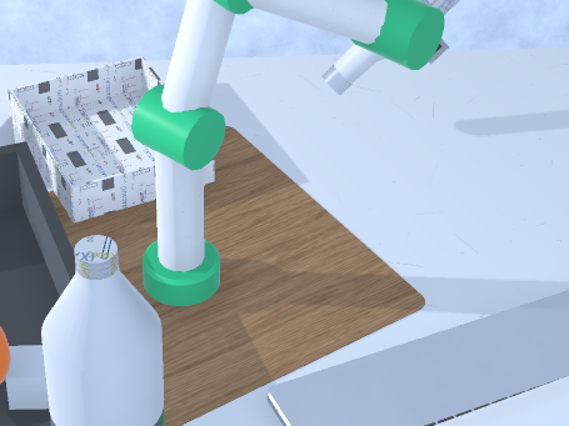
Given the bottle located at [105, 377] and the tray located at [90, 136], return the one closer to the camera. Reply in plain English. Looking at the bottle located at [105, 377] and the tray located at [90, 136], what sits nearer the lens is the bottle.
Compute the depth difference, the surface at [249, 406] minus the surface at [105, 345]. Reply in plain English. Behind the surface at [105, 345], at a greater camera distance, sits the surface at [249, 406], by 0.30 meters.
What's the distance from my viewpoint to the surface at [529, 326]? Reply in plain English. Measured from the camera, the surface at [529, 326] is 1.40 meters away.
